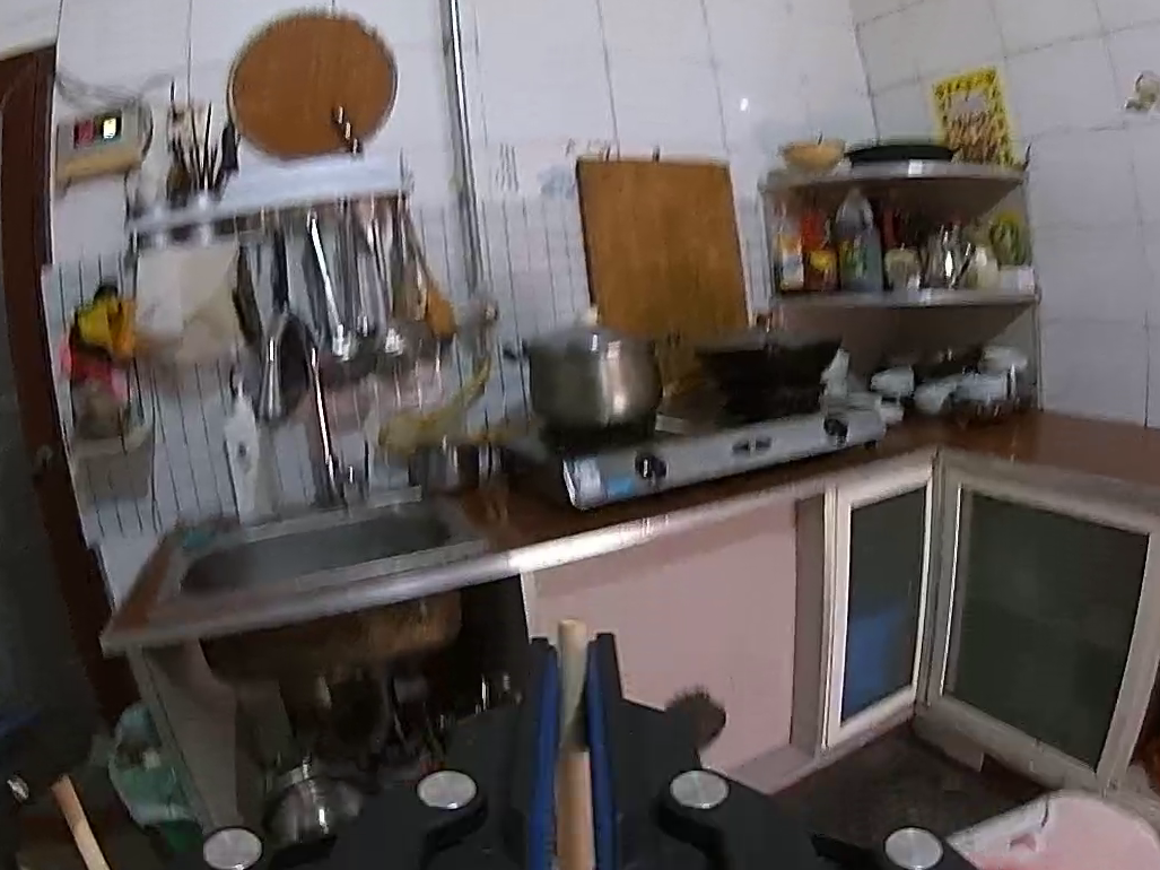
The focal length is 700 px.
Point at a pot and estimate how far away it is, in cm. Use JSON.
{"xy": [593, 376], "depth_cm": 118.5}
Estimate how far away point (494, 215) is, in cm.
144.9
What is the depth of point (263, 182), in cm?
120.8
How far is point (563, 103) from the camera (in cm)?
147.3
